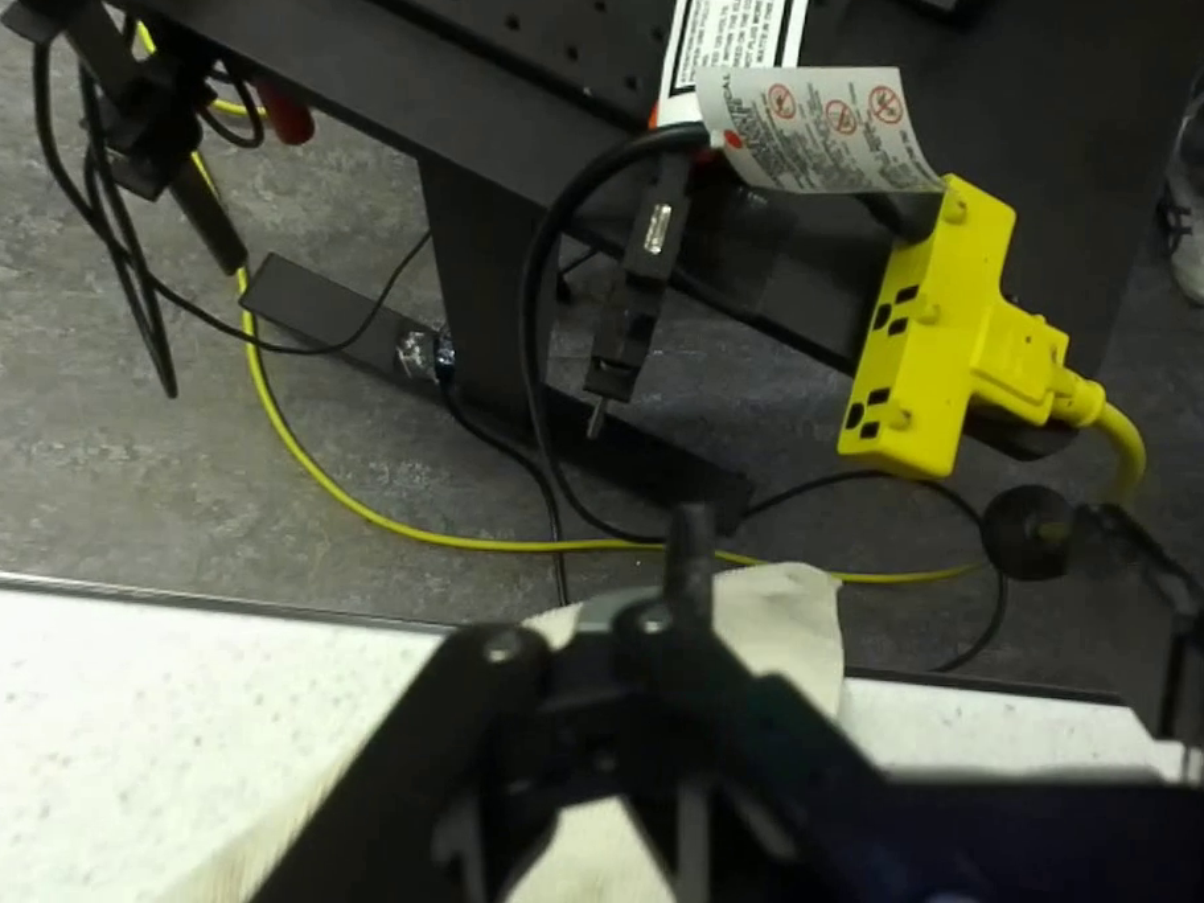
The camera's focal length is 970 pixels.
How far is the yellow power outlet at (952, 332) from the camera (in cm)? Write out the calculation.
True span ≈ 7.8 cm
Opposite edges: (874, 310), (1064, 365)
Span in the image = sqrt((1064 - 874)^2 + (365 - 310)^2) = 198 px
Distance from the camera = focal length * true span / span in the image = 970 * 7.8 / 198 = 38.2 cm
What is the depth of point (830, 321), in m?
0.387
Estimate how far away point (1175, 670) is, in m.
0.128
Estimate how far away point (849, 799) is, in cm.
8.4
